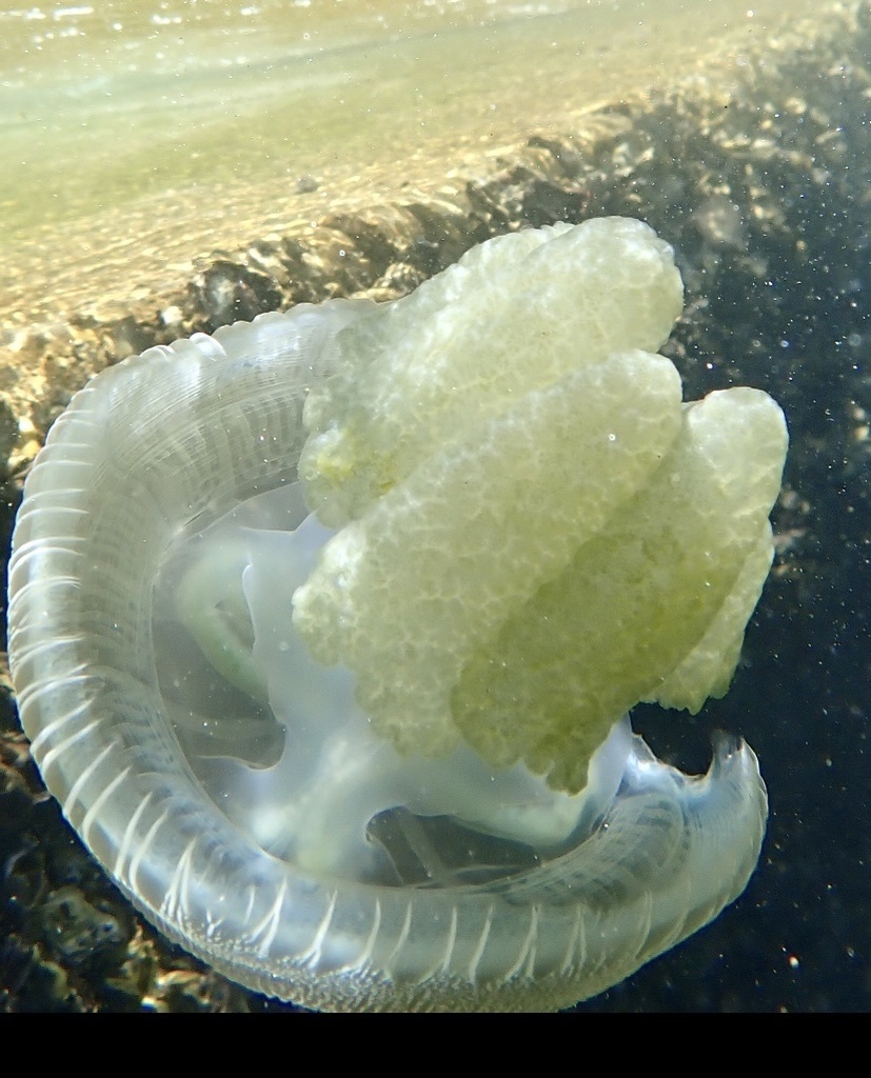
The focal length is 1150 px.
Input: the camera and the translucent jellyfish bell more than 51 cm apart?
Output: no
Input: the camera and the spot at (150, 324) more than 60 cm apart?
Output: no
Input: the camera and the spot at (463, 485) more than 20 cm apart?
Output: yes
Input: the camera and the spot at (167, 834) more than 39 cm apart?
Output: no
Input: the camera and the spot at (586, 546) more than 15 cm apart?
Output: yes
Input: Compute the norm of the vector from the translucent jellyfish bell located at (327, 744) to the spot at (150, 324).
Output: 18.6 cm
